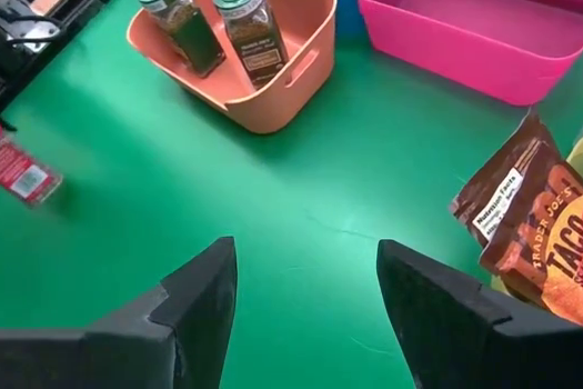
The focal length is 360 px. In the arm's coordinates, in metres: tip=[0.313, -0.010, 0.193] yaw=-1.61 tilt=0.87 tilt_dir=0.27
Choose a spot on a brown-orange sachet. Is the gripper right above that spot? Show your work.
Brown-orange sachet: at (546, 238)
Spot straight below the gripper: (376, 324)
Gap right in the image ~ 0.106 m
Gap up in the image ~ 0.035 m
Image right, in the arm's axes = (cos(yaw), sin(yaw)) = (cos(-1.61), sin(-1.61)) = (-0.039, -0.999)
Image up, in the arm's axes = (-sin(yaw), cos(yaw)) = (0.999, -0.039)
Move = gap right * image right + gap up * image up = 0.106 * (-0.039, -0.999) + 0.035 * (0.999, -0.039) = (0.031, -0.107) m
New position = tip + move = (0.313, -0.010) + (0.031, -0.107) = (0.344, -0.117) m
Length of the move = sqrt(0.031**2 + (-0.107)**2) = 0.111 m
Lined up (within 0.02 m)? 0.111 >= 0.02, so no
